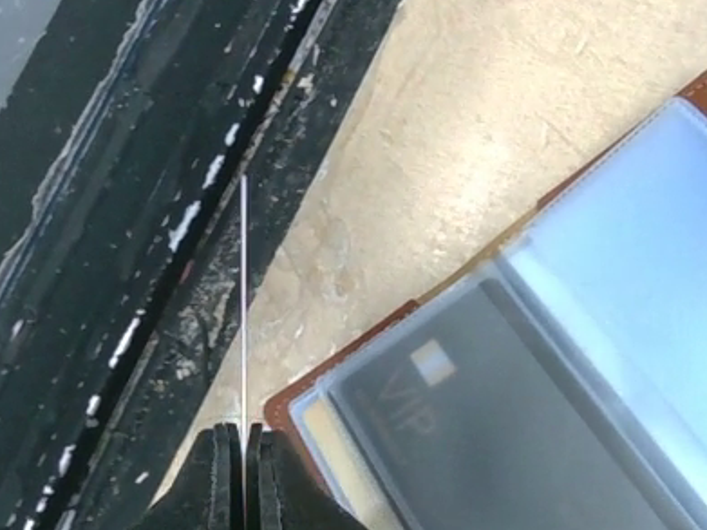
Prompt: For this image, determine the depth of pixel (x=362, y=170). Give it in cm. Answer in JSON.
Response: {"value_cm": 25.7}

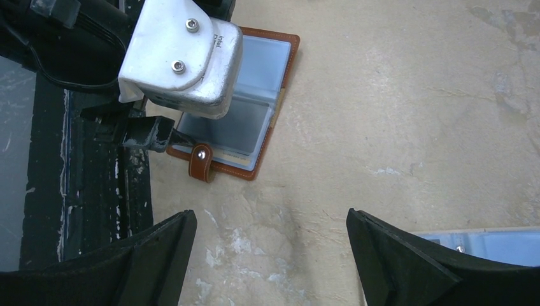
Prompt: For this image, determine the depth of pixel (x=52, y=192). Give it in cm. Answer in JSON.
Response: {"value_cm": 30.0}

